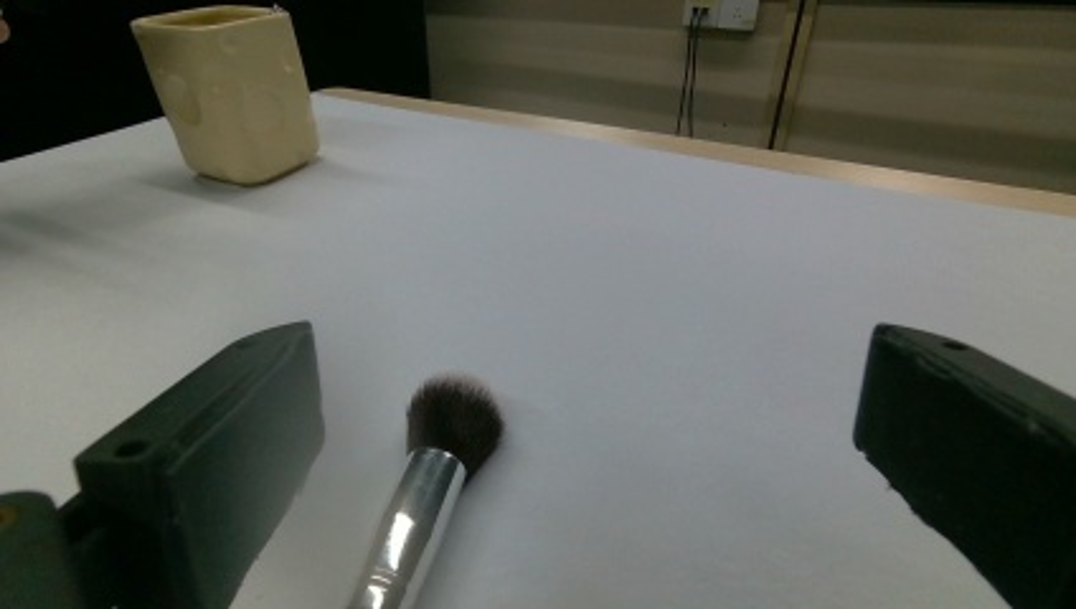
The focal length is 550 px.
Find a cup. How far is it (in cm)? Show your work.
Pixel: (234, 90)
Edge pixels: (163, 111), (303, 74)
Size in the image = √((303 − 163)² + (111 − 74)²) = 145 px
True size ≈ 9.8 cm
Distance = focal length × true size / size in the image = 550 × 9.8 / 145 = 37.2 cm
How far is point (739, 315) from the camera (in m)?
0.262
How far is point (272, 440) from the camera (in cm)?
7.3
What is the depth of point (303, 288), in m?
0.294
